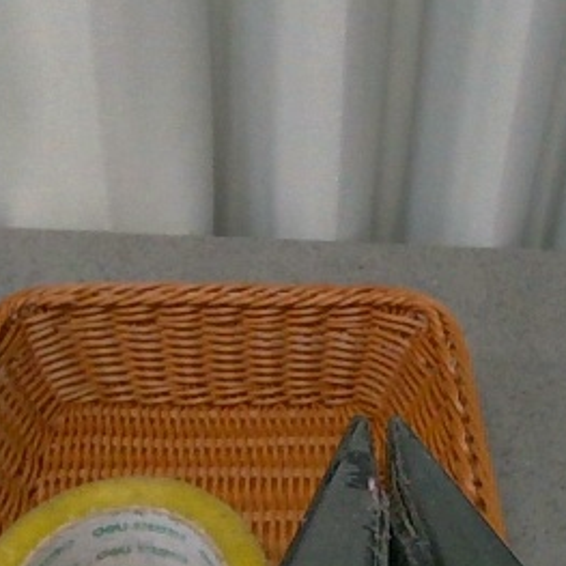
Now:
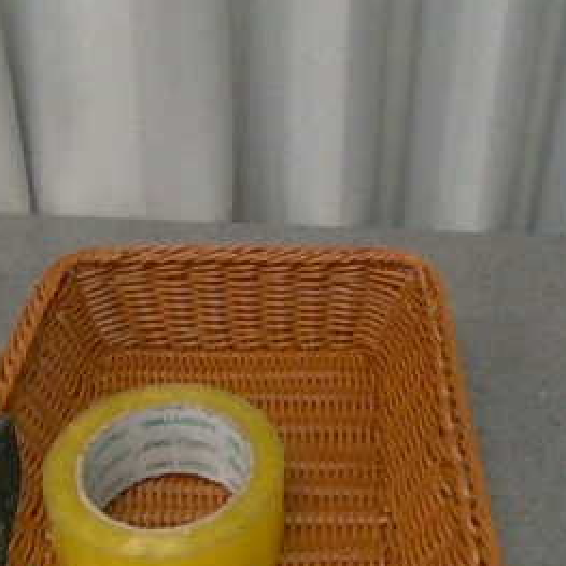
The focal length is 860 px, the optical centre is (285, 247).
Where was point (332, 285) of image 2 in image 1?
[328, 330]
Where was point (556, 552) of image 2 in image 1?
out of view
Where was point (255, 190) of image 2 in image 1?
[238, 199]
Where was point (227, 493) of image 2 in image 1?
out of view
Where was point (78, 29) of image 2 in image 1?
[27, 16]
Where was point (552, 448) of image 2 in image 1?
out of view
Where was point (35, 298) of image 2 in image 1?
out of view
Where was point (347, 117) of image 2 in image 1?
[344, 118]
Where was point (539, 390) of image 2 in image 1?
out of view
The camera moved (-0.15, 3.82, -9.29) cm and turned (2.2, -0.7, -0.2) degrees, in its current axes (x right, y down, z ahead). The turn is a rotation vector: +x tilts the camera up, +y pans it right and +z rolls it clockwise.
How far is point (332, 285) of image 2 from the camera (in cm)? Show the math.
In image 1: (328, 330)
Lens distortion: small
Without the rotation = (328, 330) rotated by (-2.2, 0.7, 0.2) degrees = (338, 364)
Parallax in y = 364 - 285 = 79 px
Pixels from centre = 364 - 247 = 117 px
Depth = (focal length * move down - pixels from centre * move ahead) / parallax = (860 * 3.82 - 117 * (-9.29)) / 79 = (3285.2 - (-1086.93)) / 79 = 4372.13 / 79 = 55.3 cm
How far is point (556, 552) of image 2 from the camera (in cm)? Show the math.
In image 1: out of view, so can't triangulate
Depth by eye ≈ 43.0 cm
